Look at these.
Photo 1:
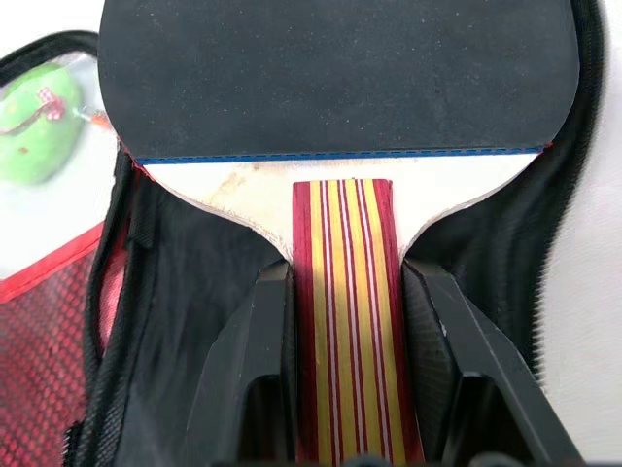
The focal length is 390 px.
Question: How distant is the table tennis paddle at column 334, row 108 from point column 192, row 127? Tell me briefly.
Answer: It's about 40 mm.

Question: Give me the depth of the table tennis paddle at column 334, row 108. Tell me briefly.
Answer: Approximately 106 mm.

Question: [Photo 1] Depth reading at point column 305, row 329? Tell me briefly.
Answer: That's 82 mm.

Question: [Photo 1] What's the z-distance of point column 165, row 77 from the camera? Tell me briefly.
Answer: It's roughly 113 mm from the lens.

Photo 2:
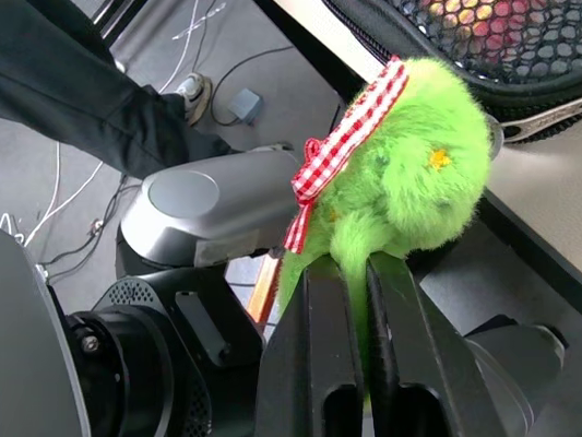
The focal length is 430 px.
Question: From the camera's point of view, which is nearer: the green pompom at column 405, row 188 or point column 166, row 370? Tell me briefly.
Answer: The green pompom at column 405, row 188 is in front.

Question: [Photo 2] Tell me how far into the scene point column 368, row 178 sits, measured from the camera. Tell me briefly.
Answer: About 88 mm.

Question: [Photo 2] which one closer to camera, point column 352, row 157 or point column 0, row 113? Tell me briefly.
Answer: Point column 352, row 157 is closer.

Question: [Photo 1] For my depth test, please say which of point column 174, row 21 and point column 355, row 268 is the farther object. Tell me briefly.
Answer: I'd go with point column 174, row 21.

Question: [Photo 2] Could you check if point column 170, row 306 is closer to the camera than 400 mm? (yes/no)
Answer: yes

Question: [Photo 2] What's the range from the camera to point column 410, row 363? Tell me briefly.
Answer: 63 mm from the camera.

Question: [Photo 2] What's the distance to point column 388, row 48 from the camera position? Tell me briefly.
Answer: Estimated at 166 mm.

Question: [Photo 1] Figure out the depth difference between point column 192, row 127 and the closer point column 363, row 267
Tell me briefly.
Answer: It's 22 mm deeper.

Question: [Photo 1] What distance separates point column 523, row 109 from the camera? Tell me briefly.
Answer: It's 105 mm away.

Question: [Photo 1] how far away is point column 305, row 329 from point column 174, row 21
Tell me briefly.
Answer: Around 101 mm, point to point.

